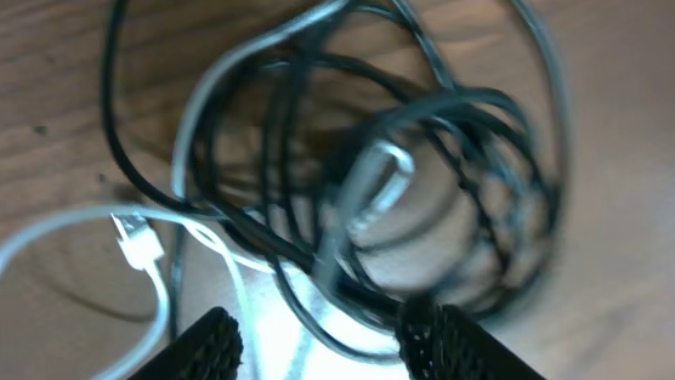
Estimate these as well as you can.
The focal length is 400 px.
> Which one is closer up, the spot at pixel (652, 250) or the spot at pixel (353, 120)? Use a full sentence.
For the spot at pixel (652, 250) versus the spot at pixel (353, 120), closer to the camera is the spot at pixel (353, 120).
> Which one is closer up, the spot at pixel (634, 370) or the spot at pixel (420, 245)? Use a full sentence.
For the spot at pixel (634, 370) versus the spot at pixel (420, 245), closer to the camera is the spot at pixel (420, 245).
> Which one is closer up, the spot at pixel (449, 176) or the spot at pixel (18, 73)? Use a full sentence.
For the spot at pixel (449, 176) versus the spot at pixel (18, 73), closer to the camera is the spot at pixel (18, 73).
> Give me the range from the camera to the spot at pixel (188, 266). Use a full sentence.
The depth of the spot at pixel (188, 266) is 18.3 centimeters.
